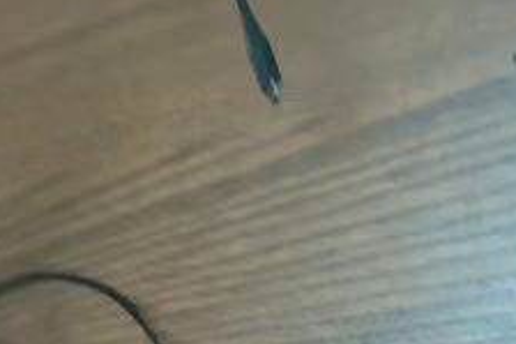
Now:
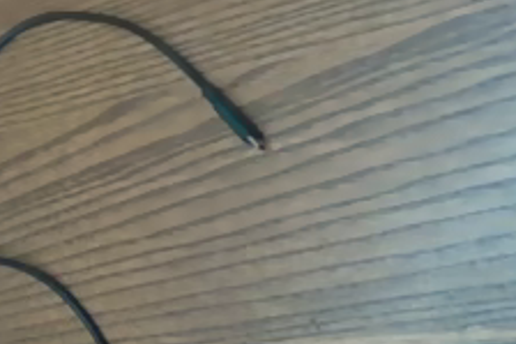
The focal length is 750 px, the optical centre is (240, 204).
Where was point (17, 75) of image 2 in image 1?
[97, 117]
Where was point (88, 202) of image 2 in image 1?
[158, 231]
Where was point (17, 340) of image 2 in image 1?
out of view
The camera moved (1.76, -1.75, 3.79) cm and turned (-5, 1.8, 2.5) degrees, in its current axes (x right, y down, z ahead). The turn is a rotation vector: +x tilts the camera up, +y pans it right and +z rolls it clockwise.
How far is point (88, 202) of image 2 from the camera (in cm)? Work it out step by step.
Same point in image 1: (158, 231)
Lens distortion: small
With the camera's turn undone = (158, 231) rotated by (5, -1.8, -2.5) degrees = (134, 170)
Parallax in x = 134 - 88 = 46 px
Pixels from centre = 134 - 240 = -106 px
Depth = (focal length * move right - pixels from centre * move ahead) / parallax = (750 * 1.76 - (-106) * 3.79) / 46 = (1320 - (-401.74)) / 46 = 1721.74 / 46 = 37.4 cm
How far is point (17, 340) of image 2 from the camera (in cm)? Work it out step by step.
Same point in image 1: out of view, so can't triangulate
Depth: about 38.6 cm
